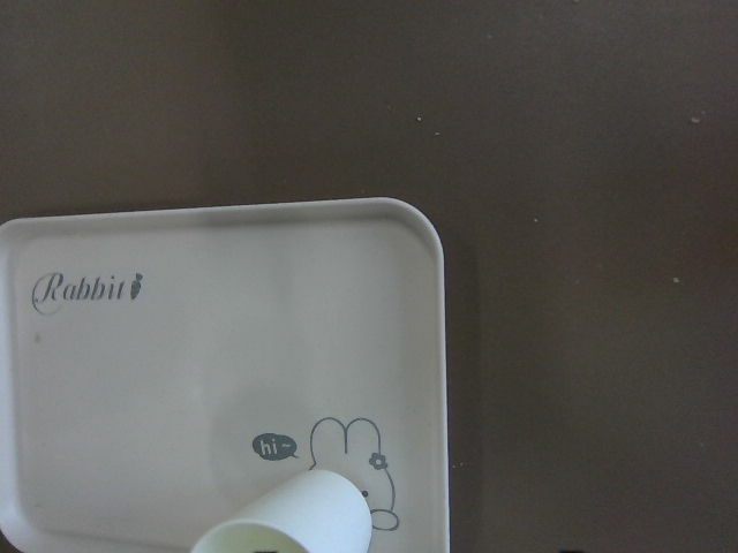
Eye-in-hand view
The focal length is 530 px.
Prompt: Estimate depth: point (520,262). Report lengths in centimeters. Reply in plain English.
Response: I'd estimate 28 cm.

Prompt: 16 cm: is point (361,52) farther than that from the camera?
Response: yes

Prompt: quick check: point (641,430) or point (166,384) closer to cam? Reply in plain English.
Response: The closer one is point (641,430).

